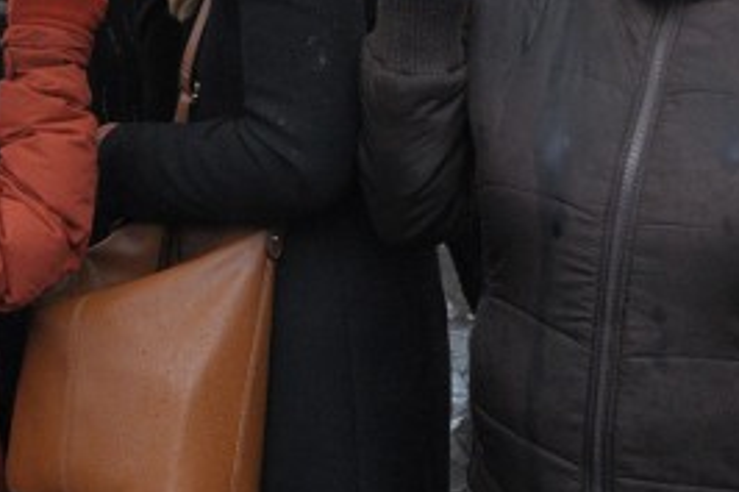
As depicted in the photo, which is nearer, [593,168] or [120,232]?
[593,168]

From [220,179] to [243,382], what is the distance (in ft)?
0.98

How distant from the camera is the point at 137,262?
2.06 m

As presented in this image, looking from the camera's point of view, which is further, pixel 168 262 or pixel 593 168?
pixel 168 262

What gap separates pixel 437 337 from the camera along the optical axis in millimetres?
2194

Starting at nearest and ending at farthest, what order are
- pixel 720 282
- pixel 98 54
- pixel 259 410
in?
pixel 720 282, pixel 259 410, pixel 98 54

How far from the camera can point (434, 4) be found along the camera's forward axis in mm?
1733

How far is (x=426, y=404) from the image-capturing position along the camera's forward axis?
215 centimetres

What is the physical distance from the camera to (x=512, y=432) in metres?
1.85

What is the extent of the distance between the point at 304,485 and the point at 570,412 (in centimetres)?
49

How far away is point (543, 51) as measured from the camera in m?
1.79

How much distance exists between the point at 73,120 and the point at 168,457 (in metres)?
0.51

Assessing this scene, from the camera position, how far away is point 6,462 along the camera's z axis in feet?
6.68

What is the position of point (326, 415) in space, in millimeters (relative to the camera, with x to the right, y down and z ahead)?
(-65, 261, 2026)

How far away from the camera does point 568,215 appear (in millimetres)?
1717

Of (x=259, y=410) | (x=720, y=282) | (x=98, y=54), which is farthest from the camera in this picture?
(x=98, y=54)

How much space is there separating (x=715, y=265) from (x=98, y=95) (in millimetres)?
1365

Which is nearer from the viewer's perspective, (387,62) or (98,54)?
(387,62)

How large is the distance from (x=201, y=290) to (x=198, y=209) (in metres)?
0.12

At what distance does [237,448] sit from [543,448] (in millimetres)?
449

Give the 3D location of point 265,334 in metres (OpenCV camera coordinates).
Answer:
(-0.15, 0.13, 1.94)

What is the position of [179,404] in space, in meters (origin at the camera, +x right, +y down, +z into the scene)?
(-0.27, 0.22, 1.88)

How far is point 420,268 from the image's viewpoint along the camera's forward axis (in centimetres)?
217
